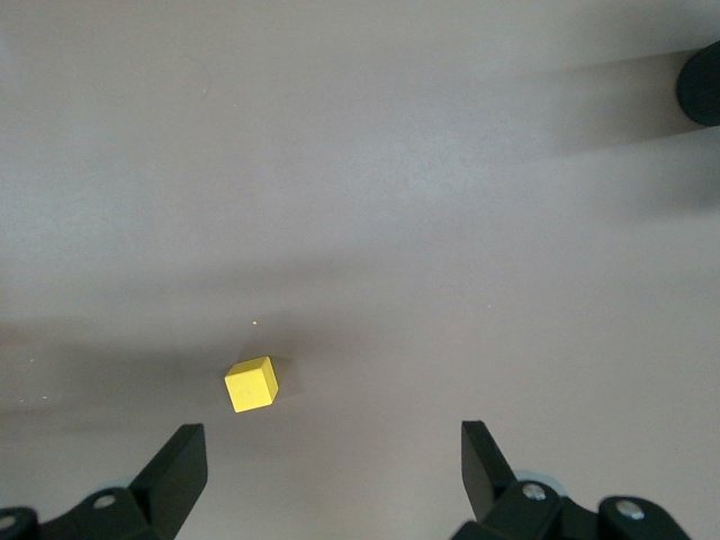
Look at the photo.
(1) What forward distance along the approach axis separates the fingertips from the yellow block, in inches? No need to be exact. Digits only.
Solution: 14
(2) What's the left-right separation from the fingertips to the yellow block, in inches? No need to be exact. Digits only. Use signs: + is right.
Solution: -5
